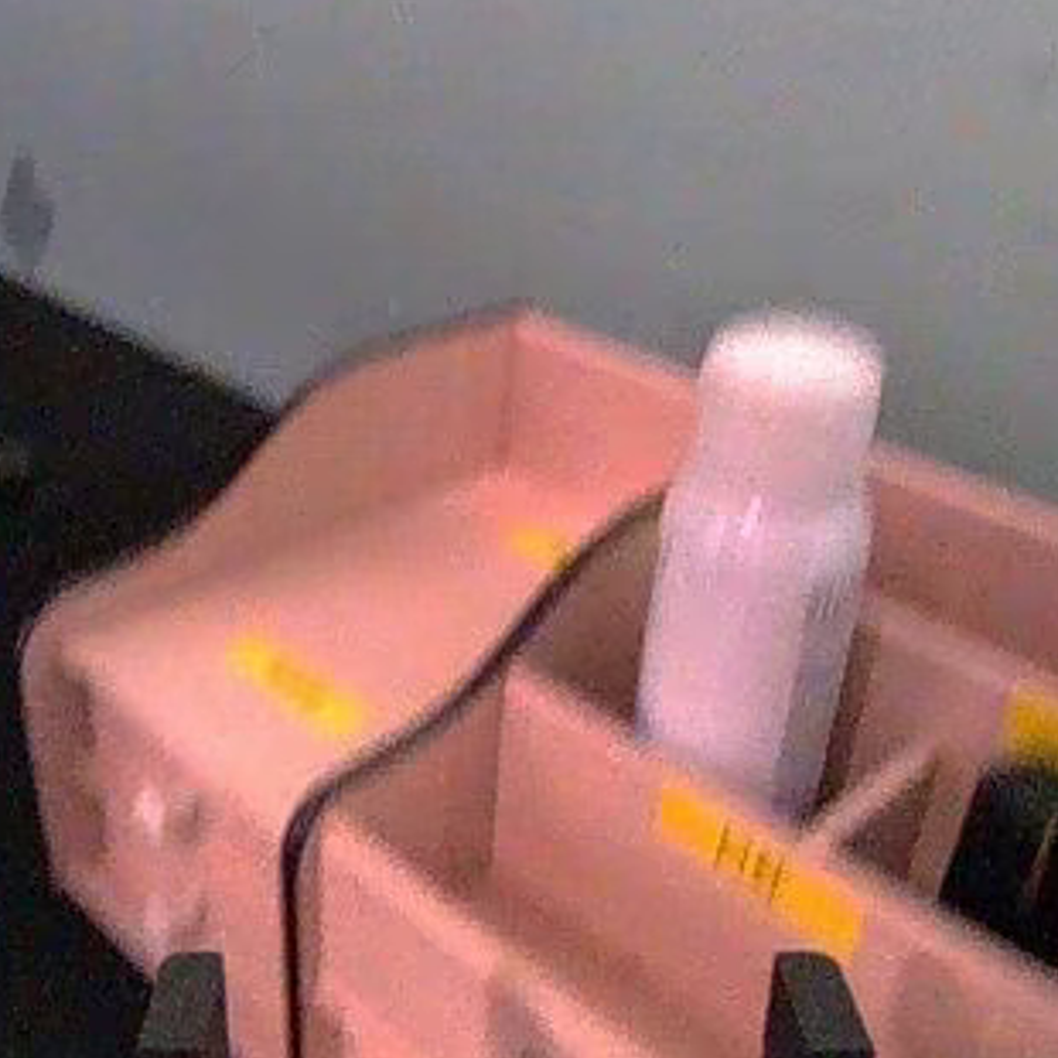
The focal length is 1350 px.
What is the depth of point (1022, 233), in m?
0.40
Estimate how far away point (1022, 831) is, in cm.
25.4
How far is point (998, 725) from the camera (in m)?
0.29
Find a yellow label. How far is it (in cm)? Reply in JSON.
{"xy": [697, 827], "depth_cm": 28.3}
